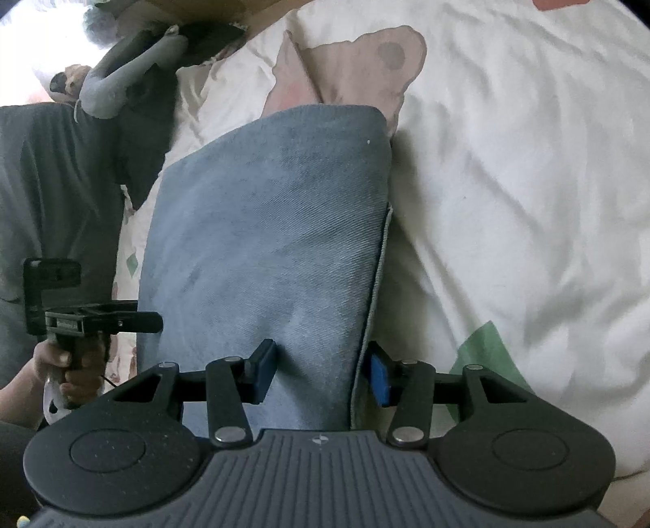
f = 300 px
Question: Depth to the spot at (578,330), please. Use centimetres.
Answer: about 9.7cm

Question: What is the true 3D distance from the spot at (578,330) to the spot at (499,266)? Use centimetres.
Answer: about 5.0cm

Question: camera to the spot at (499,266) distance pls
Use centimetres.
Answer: about 12.6cm

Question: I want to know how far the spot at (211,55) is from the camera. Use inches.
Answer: about 16.1in

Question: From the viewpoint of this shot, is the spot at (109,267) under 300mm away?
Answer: no

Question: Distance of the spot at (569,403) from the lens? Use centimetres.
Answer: about 9.2cm

